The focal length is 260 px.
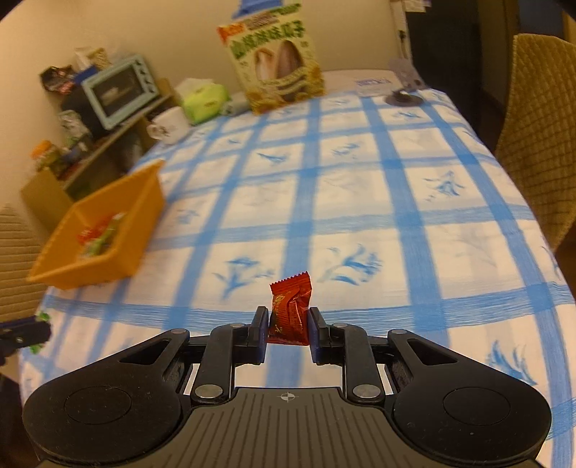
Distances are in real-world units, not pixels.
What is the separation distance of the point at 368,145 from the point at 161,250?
0.341 meters

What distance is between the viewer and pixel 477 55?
59.6 centimetres

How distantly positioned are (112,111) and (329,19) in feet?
3.621

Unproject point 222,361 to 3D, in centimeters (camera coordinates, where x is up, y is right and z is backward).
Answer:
(-3.2, -1.8, -7.0)

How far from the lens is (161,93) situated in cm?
124.4

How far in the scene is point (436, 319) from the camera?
0.190 metres

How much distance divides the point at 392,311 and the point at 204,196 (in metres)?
0.323

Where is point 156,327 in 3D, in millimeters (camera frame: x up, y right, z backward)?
(-85, -141, -257)

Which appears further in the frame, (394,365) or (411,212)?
(411,212)

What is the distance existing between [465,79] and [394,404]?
1.115 m

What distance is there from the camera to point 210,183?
42.7 centimetres

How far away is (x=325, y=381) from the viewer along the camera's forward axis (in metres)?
0.184

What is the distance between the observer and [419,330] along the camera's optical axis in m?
0.189

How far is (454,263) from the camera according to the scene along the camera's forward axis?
8.51 inches

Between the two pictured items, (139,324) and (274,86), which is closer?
(139,324)

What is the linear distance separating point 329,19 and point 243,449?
136.7 centimetres

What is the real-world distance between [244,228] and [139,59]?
1456mm

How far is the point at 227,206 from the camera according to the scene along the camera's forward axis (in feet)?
1.200

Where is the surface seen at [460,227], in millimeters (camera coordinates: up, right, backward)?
(23, 181, -239)

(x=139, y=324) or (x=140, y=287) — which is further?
(x=140, y=287)

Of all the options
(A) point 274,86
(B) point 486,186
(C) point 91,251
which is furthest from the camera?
(A) point 274,86

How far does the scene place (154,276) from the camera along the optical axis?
311 mm

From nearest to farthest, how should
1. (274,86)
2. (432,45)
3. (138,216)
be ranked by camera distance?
(138,216) < (274,86) < (432,45)
